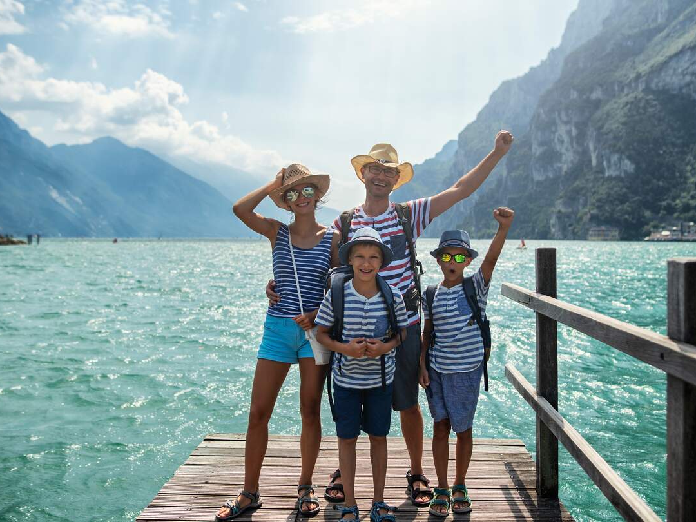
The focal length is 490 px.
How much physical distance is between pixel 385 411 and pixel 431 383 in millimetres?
536

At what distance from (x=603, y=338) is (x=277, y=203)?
2.62m

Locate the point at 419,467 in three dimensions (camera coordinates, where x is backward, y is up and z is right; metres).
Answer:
(-4.14, -1.75, 0.61)

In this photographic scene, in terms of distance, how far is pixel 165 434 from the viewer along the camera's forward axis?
29.1 feet

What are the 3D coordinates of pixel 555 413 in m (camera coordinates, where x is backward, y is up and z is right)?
(-3.87, -1.22, 1.66)

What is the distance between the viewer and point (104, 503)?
256 inches

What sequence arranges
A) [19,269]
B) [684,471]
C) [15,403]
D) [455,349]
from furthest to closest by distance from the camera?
[19,269], [15,403], [455,349], [684,471]

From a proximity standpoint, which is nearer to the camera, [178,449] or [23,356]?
[178,449]

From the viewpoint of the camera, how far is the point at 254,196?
398 cm

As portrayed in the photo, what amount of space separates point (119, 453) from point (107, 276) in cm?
3774

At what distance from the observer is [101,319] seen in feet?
69.0

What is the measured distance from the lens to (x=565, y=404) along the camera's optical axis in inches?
395

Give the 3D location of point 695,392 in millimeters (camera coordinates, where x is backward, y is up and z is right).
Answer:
(-2030, -559, 1473)

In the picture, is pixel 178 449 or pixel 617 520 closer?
pixel 617 520

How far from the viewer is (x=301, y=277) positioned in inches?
153

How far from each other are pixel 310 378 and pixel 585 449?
6.57 feet

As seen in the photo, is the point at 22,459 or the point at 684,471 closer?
the point at 684,471

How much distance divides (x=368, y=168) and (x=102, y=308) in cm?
2392

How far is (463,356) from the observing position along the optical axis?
3.77m

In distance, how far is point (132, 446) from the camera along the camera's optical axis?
27.2 feet

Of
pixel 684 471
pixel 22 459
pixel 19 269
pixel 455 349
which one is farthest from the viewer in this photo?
pixel 19 269

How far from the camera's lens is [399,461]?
15.8 feet

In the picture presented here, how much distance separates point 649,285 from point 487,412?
27160 millimetres
